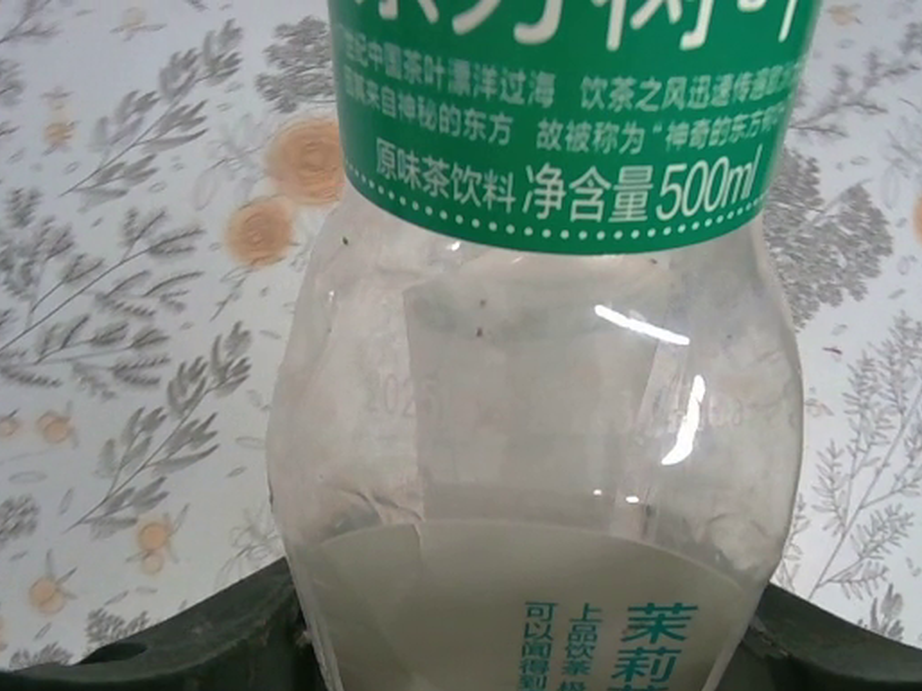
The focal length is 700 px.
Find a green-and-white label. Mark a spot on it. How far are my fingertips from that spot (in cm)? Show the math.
Where the fingertips would meet: pixel (510, 521), depth ≈ 14.9 cm
Green-and-white label: pixel (565, 126), depth ≈ 5.1 cm
Forward = object depth − fingertip depth = 5.1 − 14.9 = -9.8 cm
Right of the fingertips ≈ 0.3 cm
Down from the fingertips ≈ -4.1 cm
Distance = √(forward² + right² + down²) = √((-9.8)² + 0.3² + (-4.1)²) = 10.6 cm
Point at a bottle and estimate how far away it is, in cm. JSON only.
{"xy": [537, 426], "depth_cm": 6.6}
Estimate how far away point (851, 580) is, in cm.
32.7
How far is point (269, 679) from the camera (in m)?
0.082
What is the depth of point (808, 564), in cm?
32.5
